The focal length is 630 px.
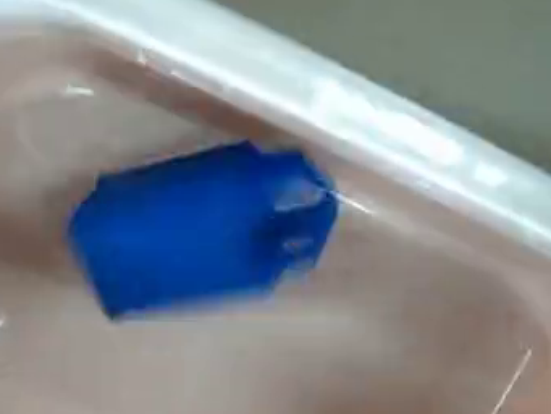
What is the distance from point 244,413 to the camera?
30.7 cm

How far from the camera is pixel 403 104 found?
0.471ft

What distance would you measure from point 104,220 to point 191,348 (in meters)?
0.087

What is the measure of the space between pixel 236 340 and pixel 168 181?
0.306 feet

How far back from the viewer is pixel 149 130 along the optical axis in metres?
0.264

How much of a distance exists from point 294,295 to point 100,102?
0.407ft

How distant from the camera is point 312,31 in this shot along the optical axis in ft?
0.911

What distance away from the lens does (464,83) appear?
295mm

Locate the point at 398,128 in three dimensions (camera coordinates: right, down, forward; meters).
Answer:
(0.027, -0.017, 0.143)

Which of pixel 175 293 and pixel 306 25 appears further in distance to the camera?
pixel 306 25

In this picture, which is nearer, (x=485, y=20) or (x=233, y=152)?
(x=233, y=152)

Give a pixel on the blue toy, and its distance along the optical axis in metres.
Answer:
(206, 230), 0.244 metres

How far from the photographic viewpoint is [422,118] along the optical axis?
0.474 feet

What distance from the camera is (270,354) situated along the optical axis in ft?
0.994

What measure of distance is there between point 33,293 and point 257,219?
109mm

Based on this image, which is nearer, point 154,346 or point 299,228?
point 299,228

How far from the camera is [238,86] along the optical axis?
0.135m

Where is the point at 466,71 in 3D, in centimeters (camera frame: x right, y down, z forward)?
(8.5, -6.0, 29.4)
